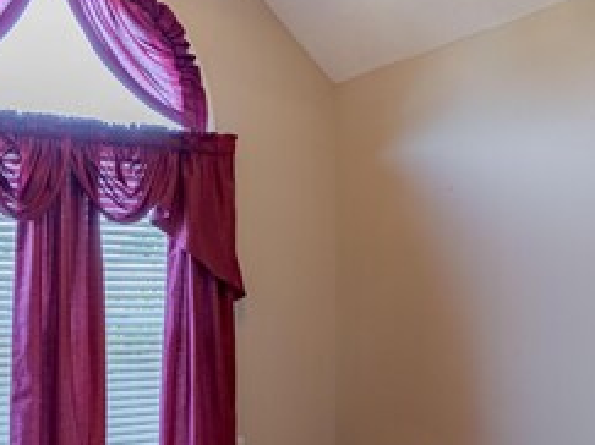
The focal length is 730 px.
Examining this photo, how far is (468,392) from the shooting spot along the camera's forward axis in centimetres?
382

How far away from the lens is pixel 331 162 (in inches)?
183

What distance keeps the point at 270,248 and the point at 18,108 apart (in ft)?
5.40

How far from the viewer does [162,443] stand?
3703 millimetres

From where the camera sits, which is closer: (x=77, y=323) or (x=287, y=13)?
(x=77, y=323)

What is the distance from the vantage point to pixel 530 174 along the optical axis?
368 cm

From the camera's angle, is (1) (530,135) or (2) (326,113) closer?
(1) (530,135)

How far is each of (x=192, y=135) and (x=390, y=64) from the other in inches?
47.6

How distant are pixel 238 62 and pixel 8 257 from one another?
177 cm

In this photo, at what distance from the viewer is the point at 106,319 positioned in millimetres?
3623

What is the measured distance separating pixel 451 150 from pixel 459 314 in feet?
2.75

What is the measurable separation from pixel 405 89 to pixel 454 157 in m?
0.53

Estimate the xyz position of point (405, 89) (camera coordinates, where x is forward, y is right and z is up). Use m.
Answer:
(4.28, 0.54, 0.71)

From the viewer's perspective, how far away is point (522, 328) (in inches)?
143

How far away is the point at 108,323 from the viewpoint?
3.70m

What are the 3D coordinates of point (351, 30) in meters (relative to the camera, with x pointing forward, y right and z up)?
(4.31, 0.26, 1.05)

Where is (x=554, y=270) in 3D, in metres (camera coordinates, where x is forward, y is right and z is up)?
(3.54, 1.10, -0.23)

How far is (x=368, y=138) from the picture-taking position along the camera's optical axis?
4.46 m

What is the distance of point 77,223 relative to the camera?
136 inches

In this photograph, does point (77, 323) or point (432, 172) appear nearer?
point (77, 323)

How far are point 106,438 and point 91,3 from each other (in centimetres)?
226
